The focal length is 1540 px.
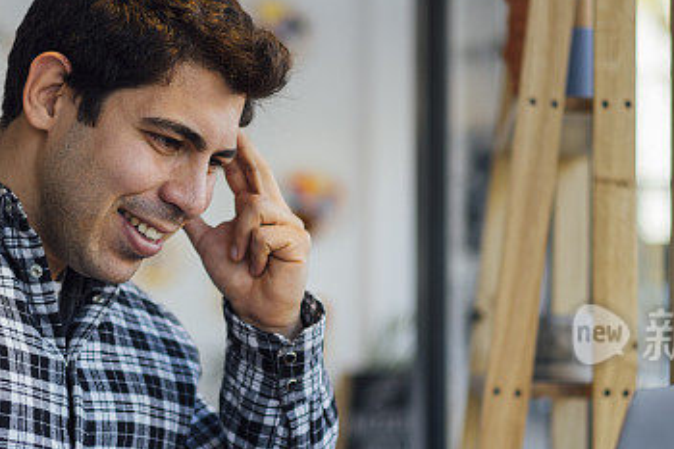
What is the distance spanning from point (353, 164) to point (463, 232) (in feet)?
9.26

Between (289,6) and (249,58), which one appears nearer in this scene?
(249,58)

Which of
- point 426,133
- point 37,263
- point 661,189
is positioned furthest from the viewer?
point 426,133

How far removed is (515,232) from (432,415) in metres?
0.85

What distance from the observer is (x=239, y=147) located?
1740 millimetres

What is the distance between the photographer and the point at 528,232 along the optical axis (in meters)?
2.40

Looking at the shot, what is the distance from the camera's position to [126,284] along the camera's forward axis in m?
1.73

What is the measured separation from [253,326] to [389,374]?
3839mm

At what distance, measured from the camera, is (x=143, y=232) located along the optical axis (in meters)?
1.56

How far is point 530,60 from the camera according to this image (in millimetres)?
2412

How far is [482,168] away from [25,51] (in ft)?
6.14

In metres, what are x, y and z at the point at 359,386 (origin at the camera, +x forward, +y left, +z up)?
(5.35, -0.08, -0.56)

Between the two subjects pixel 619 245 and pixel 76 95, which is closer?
pixel 76 95

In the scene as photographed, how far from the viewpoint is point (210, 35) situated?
1.52 m

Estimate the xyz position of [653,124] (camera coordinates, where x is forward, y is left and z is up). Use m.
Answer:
(2.33, -0.47, 0.15)

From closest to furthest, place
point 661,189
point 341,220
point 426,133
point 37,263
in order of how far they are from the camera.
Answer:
point 37,263 → point 661,189 → point 426,133 → point 341,220

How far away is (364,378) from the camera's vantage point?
211 inches

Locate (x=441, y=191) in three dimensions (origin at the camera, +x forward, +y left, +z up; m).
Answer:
(3.19, -0.21, 0.07)

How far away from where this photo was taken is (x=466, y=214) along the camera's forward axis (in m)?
3.47

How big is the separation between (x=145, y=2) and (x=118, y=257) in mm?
255

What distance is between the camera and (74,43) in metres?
1.55

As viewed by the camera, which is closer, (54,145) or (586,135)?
(54,145)

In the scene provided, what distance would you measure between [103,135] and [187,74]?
4.1 inches
